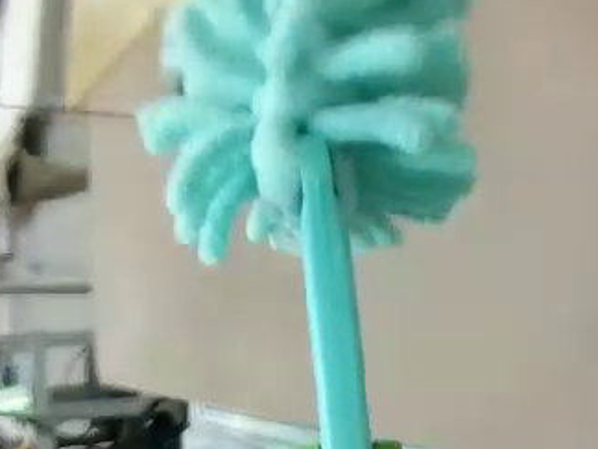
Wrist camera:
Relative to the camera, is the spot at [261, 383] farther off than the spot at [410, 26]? yes
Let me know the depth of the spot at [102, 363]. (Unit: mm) 1142 mm
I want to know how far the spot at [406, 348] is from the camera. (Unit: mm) 513 mm
